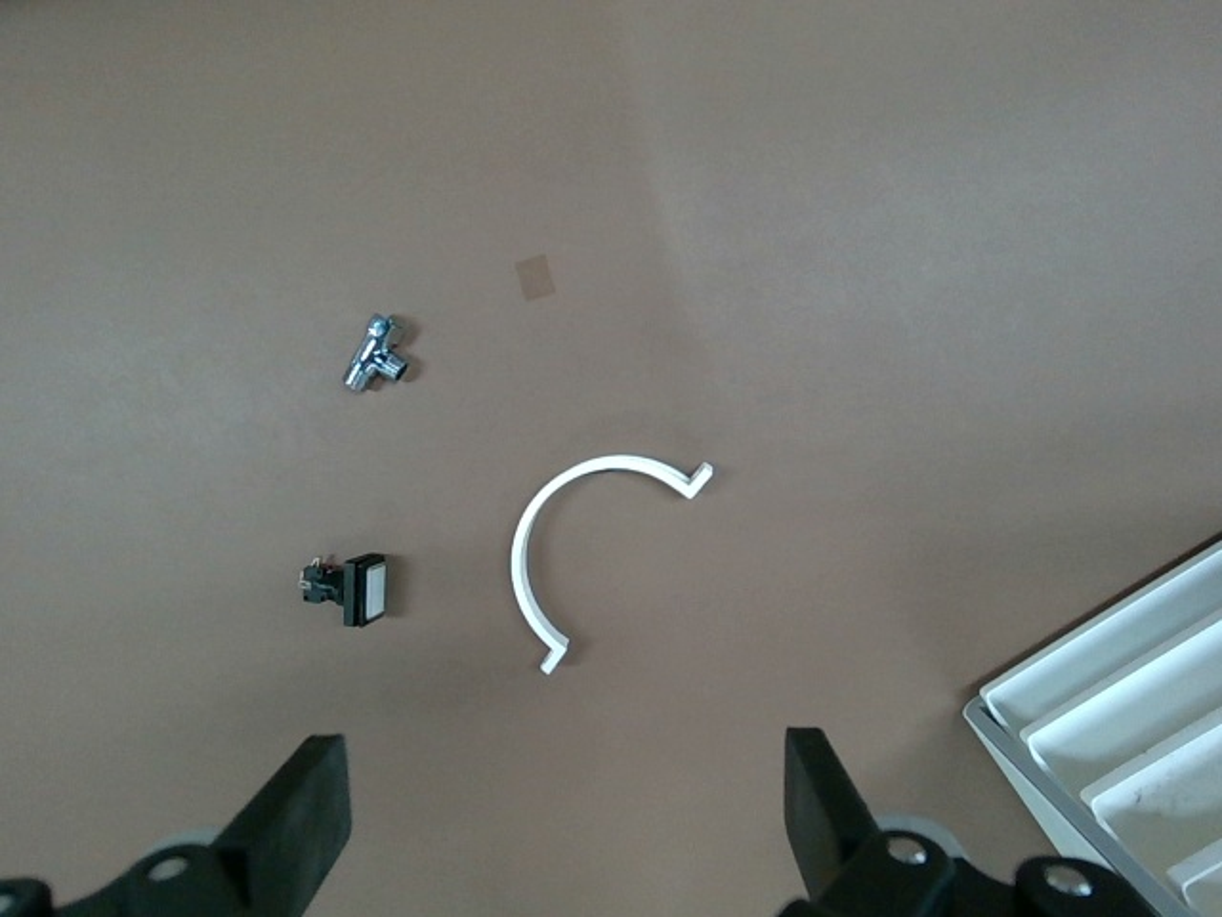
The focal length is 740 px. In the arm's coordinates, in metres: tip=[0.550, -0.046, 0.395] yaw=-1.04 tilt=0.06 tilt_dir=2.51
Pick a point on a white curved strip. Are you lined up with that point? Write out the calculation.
White curved strip: pixel (655, 469)
Spot straight below the gripper: (631, 490)
Gap right in the image ~ 0.019 m
Gap up in the image ~ 0.018 m
Image right, in the arm's axes = (cos(yaw), sin(yaw)) = (cos(-1.04), sin(-1.04)) = (0.506, -0.862)
Image up, in the arm's axes = (-sin(yaw), cos(yaw)) = (0.862, 0.506)
Move = gap right * image right + gap up * image up = 0.019 * (0.506, -0.862) + 0.018 * (0.862, 0.506) = (0.025, -0.007) m
Target = tip + move = (0.550, -0.046) + (0.025, -0.007) = (0.575, -0.053) m
Distance to move = sqrt(0.025**2 + (-0.007)**2) = 0.026 m
Lined up (within 0.02 m)? 0.026 >= 0.02, so no
